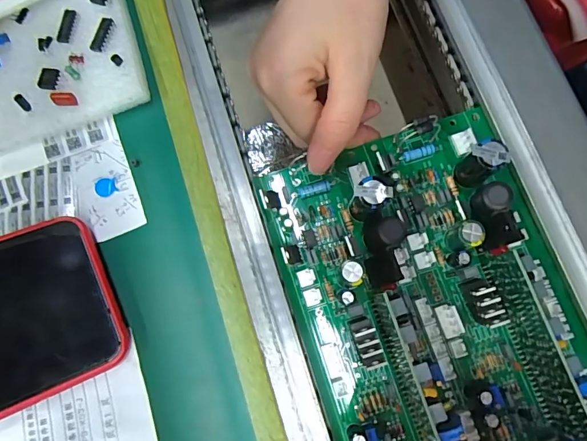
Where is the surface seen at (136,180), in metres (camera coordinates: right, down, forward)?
(-0.083, -0.021, 0.217)

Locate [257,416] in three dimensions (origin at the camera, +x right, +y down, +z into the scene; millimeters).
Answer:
(-16, 88, 185)

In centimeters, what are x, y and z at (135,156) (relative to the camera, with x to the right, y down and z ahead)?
(-8.4, -3.4, 21.8)

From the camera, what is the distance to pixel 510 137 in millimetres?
226

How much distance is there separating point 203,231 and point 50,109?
102 mm

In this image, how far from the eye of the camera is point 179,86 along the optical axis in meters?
0.219

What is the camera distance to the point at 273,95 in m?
0.195

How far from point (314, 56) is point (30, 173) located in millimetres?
159

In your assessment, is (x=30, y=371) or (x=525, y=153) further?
(x=525, y=153)

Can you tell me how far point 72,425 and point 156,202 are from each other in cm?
11.1

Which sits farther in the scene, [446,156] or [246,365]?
[446,156]

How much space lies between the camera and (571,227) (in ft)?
0.683

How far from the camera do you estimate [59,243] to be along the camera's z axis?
19.8cm

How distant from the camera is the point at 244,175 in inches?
8.71

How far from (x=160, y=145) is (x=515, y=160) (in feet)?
0.629

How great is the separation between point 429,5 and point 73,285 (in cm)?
25.2

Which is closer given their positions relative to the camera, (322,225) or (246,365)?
(246,365)

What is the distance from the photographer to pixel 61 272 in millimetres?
194

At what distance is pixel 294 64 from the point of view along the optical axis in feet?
0.615

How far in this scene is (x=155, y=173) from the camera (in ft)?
0.707

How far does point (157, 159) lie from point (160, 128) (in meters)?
0.016
